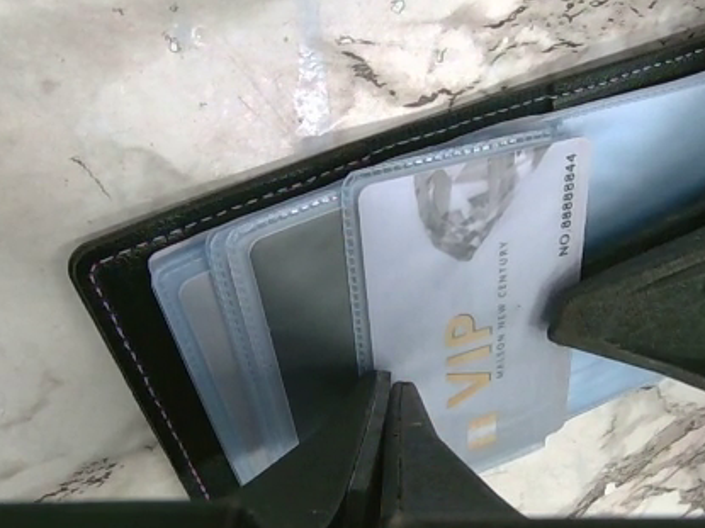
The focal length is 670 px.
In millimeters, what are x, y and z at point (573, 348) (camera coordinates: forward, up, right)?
(156, -21, 53)

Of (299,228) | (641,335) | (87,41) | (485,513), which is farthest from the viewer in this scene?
(641,335)

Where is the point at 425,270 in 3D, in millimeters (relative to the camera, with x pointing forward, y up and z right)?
(144, -2, 16)

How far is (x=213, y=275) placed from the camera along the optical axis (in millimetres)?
126

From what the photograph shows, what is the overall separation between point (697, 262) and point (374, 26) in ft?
0.28

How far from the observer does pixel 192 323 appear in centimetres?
12.9

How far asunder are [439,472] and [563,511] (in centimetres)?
17.2

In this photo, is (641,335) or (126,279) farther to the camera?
(641,335)

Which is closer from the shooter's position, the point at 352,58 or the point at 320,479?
the point at 320,479

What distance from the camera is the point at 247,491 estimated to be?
83mm

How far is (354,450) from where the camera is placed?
97mm

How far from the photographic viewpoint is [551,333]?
155mm

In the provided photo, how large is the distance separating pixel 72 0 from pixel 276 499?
0.259ft

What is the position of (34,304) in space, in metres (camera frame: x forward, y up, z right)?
(0.122, -0.007, -0.056)

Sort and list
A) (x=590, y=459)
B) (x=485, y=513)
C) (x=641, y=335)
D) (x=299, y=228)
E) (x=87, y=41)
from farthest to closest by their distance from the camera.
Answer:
1. (x=590, y=459)
2. (x=641, y=335)
3. (x=299, y=228)
4. (x=87, y=41)
5. (x=485, y=513)

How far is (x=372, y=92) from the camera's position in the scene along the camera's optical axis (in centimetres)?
13.1

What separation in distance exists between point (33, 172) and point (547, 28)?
0.338ft

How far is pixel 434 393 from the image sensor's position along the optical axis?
6.31 inches

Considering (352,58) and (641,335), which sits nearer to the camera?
(352,58)

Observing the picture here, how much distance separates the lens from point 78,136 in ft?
0.37

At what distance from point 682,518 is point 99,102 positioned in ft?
0.35

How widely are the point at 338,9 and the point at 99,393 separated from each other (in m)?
0.09

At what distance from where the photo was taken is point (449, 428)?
0.551ft
